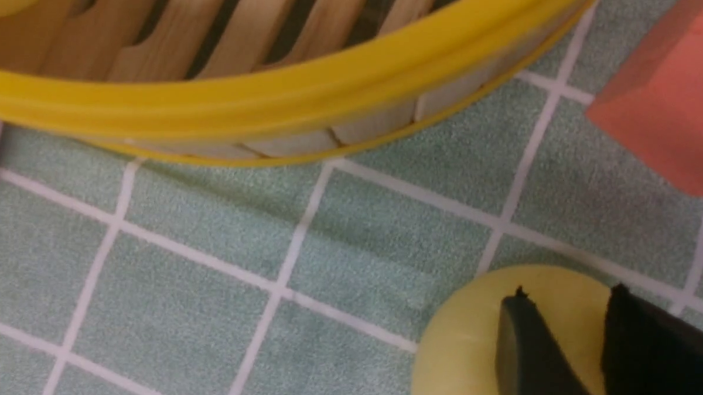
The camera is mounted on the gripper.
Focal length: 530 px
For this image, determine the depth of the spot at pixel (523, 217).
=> The spot at pixel (523, 217) sits about 14.5 centimeters away.
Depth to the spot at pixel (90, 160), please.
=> Roughly 15.2 centimeters from the viewpoint.
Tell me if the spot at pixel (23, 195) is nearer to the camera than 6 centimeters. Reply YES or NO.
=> NO
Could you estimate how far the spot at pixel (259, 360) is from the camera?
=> About 14.9 centimeters from the camera.
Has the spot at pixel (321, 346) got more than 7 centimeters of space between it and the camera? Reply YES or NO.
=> YES
